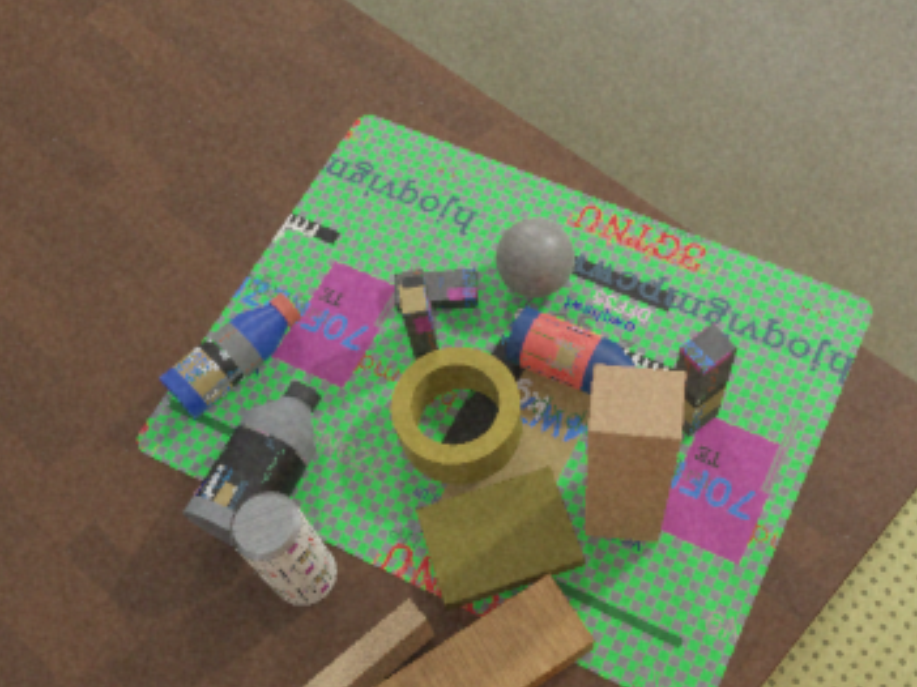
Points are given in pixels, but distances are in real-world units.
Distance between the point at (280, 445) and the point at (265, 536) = 4.9 inches
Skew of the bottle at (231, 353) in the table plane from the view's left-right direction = 43 degrees
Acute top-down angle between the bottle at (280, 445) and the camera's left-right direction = 63 degrees
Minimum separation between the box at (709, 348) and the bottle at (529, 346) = 1.0 inches
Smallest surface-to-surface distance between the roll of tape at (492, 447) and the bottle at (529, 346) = 0.6 inches
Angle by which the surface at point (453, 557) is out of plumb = 90 degrees
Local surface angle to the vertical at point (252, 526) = 90 degrees
